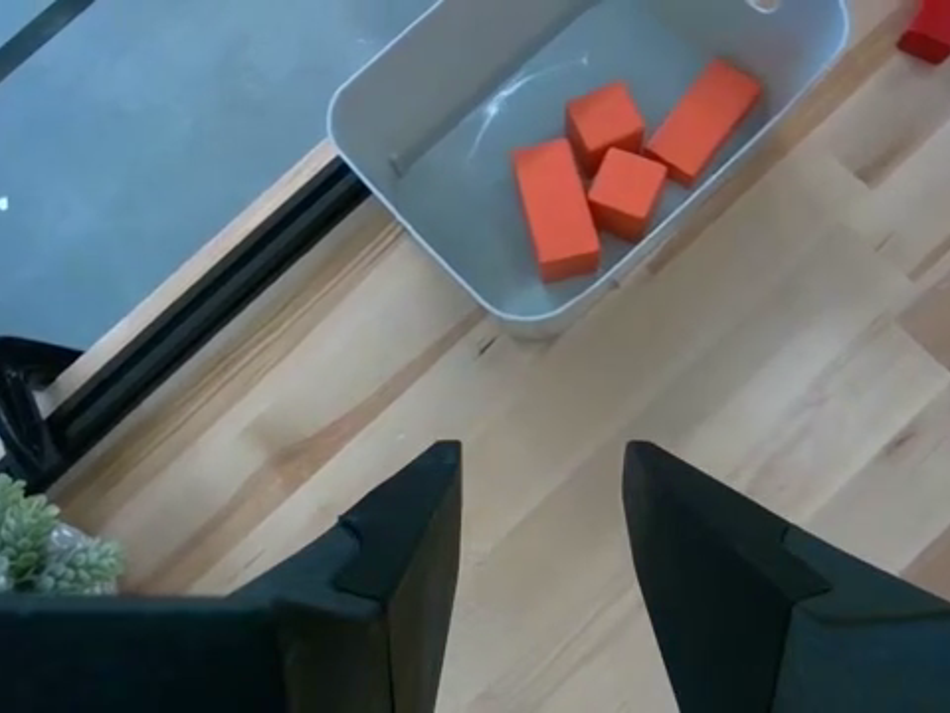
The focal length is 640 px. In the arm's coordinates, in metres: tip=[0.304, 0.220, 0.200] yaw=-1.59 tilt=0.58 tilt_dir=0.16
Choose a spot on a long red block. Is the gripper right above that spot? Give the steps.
Long red block: at (933, 36)
Spot straight below the gripper: (568, 493)
Error right in the image ≈ 0.190 m
Error up in the image ≈ 0.225 m
Image right, in the arm's axes = (cos(yaw), sin(yaw)) = (cos(-1.59), sin(-1.59)) = (-0.019, -1.000)
Image up, in the arm's axes = (-sin(yaw), cos(yaw)) = (1.000, -0.019)
Move = error right × image right + error up × image up = 0.190 × (-0.019, -1.000) + 0.225 × (1.000, -0.019) = (0.221, -0.194) m
New position = tip + move = (0.304, 0.220) + (0.221, -0.194) = (0.525, 0.026) m
Distance to move = √(0.221² + (-0.194)²) = 0.294 m
Lined up (within 0.02 m)? 0.294 ≥ 0.02, so no
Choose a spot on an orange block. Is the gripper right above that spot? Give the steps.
Orange block: at (713, 107)
Spot straight below the gripper: (568, 493)
Error right in the image ≈ 0.077 m
Error up in the image ≈ 0.189 m
Image right, in the arm's axes = (cos(yaw), sin(yaw)) = (cos(-1.59), sin(-1.59)) = (-0.019, -1.000)
Image up, in the arm's axes = (-sin(yaw), cos(yaw)) = (1.000, -0.019)
Move = error right × image right + error up × image up = 0.077 × (-0.019, -1.000) + 0.189 × (1.000, -0.019) = (0.188, -0.081) m
New position = tip + move = (0.304, 0.220) + (0.188, -0.081) = (0.492, 0.139) m
Distance to move = √(0.188² + (-0.081)²) = 0.205 m
Lined up (within 0.02 m)? 0.205 ≥ 0.02, so no
